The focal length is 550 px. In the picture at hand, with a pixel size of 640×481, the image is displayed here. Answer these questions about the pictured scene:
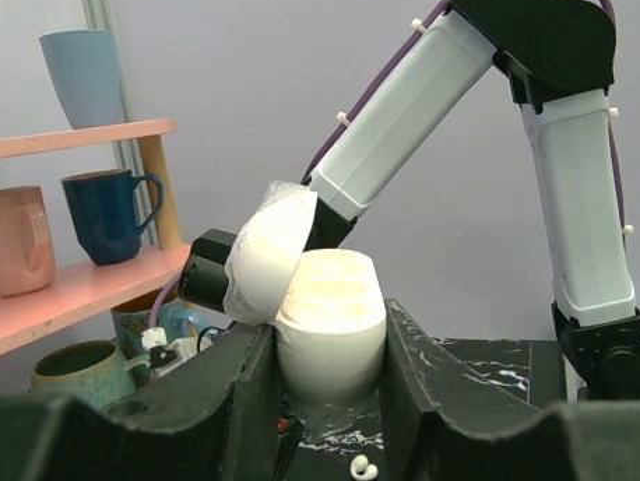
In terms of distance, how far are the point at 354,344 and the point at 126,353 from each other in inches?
24.31

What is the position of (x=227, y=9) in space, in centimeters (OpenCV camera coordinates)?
(-14.5, -36.1, 85.1)

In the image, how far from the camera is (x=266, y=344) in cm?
10.6

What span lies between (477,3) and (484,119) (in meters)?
0.402

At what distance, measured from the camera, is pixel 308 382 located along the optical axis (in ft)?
0.359

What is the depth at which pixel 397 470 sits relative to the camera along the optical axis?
88 millimetres

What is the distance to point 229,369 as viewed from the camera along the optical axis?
3.60 inches

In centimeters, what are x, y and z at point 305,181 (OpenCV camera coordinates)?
(-1.2, -5.0, 46.0)

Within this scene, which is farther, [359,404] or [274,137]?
[274,137]

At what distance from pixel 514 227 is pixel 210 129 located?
0.514 meters

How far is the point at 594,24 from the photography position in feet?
1.235

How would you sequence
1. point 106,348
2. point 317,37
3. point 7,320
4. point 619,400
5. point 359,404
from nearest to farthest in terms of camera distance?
point 359,404 → point 619,400 → point 7,320 → point 106,348 → point 317,37

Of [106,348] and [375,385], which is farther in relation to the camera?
[106,348]

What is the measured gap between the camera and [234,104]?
2.922 feet

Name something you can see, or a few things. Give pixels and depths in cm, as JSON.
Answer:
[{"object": "charging case", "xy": [331, 320], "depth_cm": 10.9}]

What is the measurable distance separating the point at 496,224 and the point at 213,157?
18.75 inches

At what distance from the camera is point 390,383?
102mm

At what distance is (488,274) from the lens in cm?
82.1
